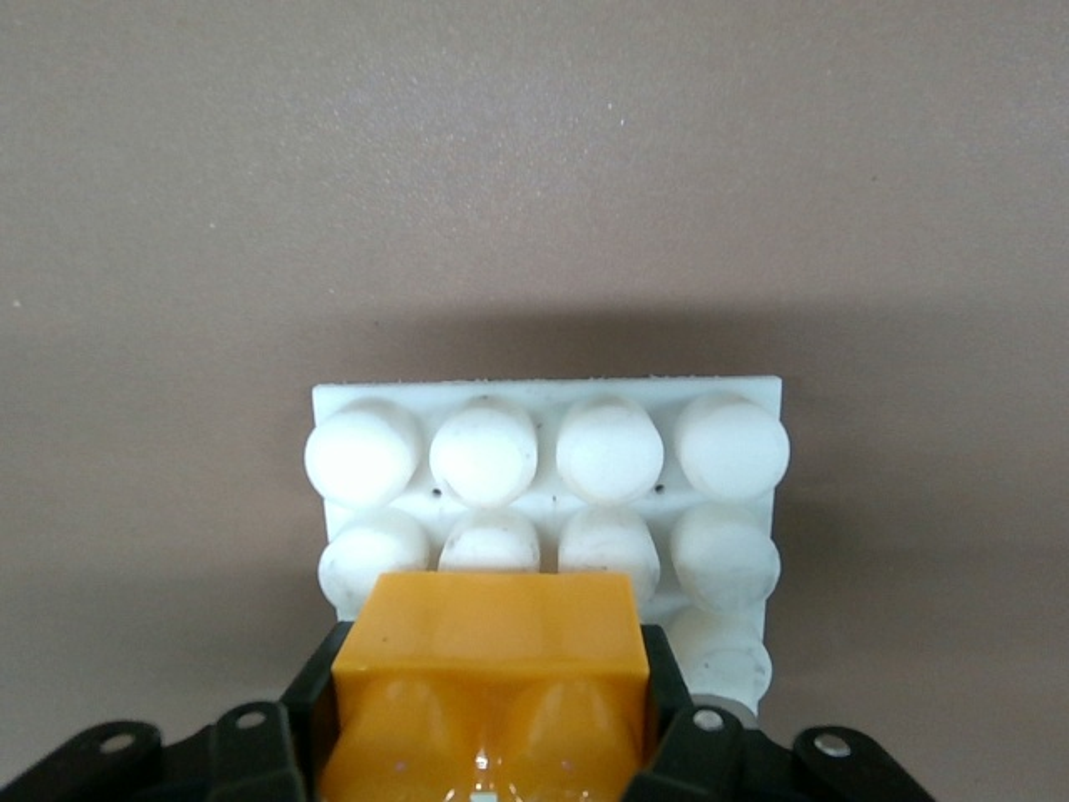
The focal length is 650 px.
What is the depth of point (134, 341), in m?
0.180
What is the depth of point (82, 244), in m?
0.173
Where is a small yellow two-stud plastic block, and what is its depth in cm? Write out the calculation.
Position in the image: (488, 685)
Edges: (336, 687), (645, 687)
Size in pixels = 645 - 336 = 309 px
True size ~ 6.0 cm
Depth = focal length * true size / size in pixels = 650 * 6.0 / 309 = 12.6 cm
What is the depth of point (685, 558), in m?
0.174
